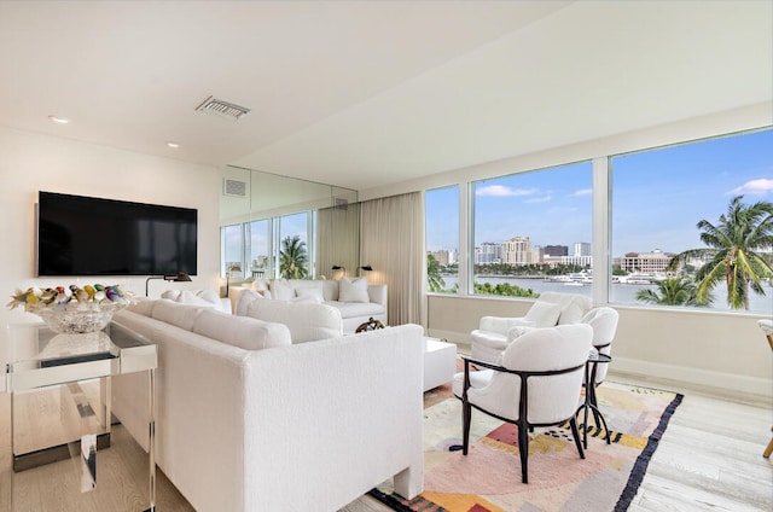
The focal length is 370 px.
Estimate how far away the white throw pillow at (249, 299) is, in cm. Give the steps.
Edges: (256, 291), (235, 314)
Real span ≈ 24.9 cm
Span in pixels = √((256 - 235)² + (314 - 291)²) = 31 px
Depth = focal length × real span / span in pixels = 370 × 24.9 / 31 = 297.2 cm
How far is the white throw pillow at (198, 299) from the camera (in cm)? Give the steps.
Edges: (176, 299), (216, 307)
Real span ≈ 35.8 cm
Span in pixels = √((216 - 176)² + (307 - 299)²) = 41 px
Depth = focal length × real span / span in pixels = 370 × 35.8 / 41 = 323.1 cm
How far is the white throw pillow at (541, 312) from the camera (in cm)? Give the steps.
Edges: (526, 314), (560, 314)
Real span ≈ 34.5 cm
Span in pixels = 560 - 526 = 34 px
Depth = focal length × real span / span in pixels = 370 × 34.5 / 34 = 375.4 cm
